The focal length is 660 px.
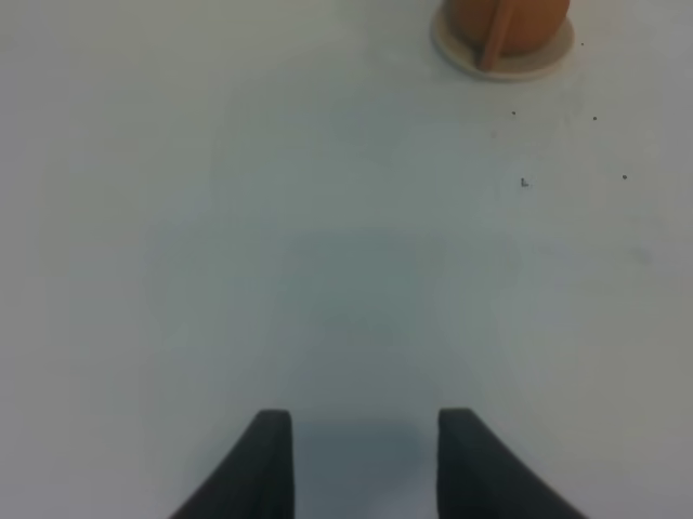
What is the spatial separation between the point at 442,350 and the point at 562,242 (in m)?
0.106

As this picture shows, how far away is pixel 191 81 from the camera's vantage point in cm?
45.9

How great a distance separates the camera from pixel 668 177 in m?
0.431

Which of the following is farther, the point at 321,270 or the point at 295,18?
the point at 295,18

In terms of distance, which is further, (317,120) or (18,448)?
(317,120)

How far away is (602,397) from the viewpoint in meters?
0.352

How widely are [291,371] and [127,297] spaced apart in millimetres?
103

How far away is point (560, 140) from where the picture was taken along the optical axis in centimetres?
44.4

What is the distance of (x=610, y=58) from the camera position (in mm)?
487

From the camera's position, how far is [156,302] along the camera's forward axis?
0.370 metres

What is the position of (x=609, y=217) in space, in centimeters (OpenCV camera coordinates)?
(16.4, -2.4, 41.2)

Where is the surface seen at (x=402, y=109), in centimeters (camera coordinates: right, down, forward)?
(3.9, -10.1, 45.2)

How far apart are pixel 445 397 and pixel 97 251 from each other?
0.215 m

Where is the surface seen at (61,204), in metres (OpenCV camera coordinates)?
(-0.171, -0.031, 0.401)

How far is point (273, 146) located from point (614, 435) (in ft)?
0.865

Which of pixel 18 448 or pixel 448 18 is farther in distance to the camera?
pixel 448 18

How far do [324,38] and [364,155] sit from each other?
113 mm

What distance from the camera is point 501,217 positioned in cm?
40.9

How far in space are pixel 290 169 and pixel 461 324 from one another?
0.148m

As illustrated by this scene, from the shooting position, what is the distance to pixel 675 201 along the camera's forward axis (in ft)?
1.382

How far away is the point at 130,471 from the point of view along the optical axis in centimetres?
32.2
